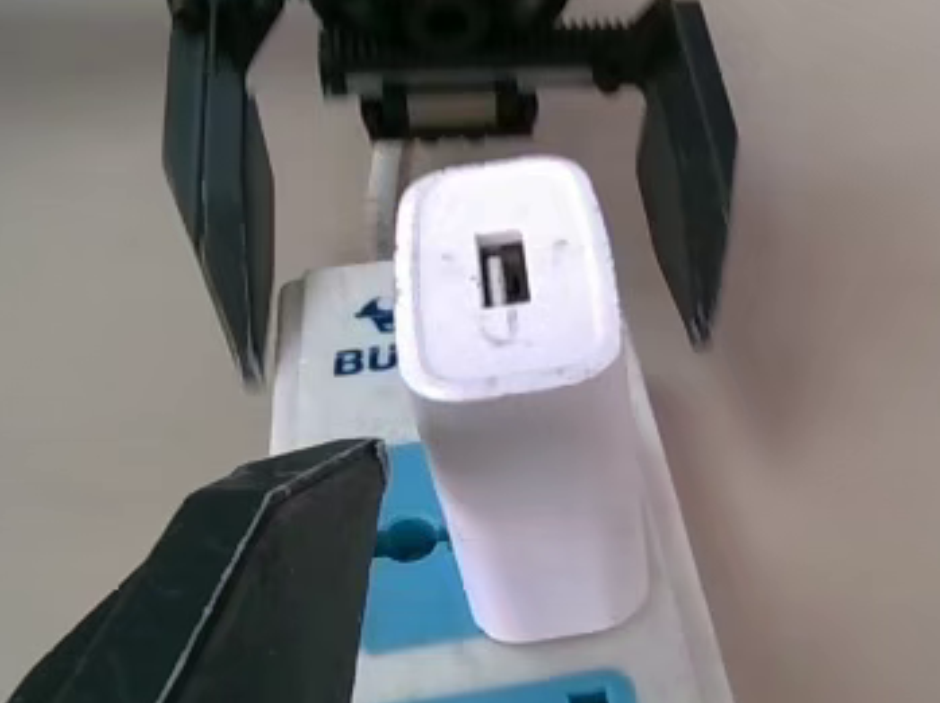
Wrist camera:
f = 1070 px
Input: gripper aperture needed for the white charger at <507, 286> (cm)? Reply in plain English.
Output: A grasp on the white charger at <507, 286> requires a jaw opening of about 2.3 cm.
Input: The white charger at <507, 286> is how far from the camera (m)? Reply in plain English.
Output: Looking through the camera, the white charger at <507, 286> is about 0.129 m away.
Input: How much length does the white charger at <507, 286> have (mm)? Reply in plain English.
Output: The actual length of the white charger at <507, 286> is close to 62 mm.
